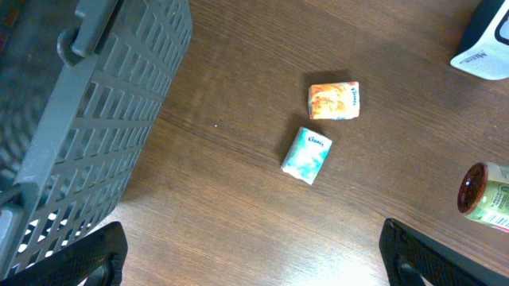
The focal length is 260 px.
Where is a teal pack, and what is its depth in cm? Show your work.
Pixel: (308, 152)
Opposite edges: (295, 177), (317, 133)
Size in the image = √((317 - 295)² + (177 - 133)²) = 49 px
Real size ≈ 7.5 cm
Distance = focal length × real size / size in the image = 260 × 7.5 / 49 = 39.8 cm
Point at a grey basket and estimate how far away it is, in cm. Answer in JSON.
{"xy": [73, 171], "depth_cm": 21.3}
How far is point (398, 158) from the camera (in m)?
0.43
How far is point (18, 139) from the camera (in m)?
0.40
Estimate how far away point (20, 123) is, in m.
0.40
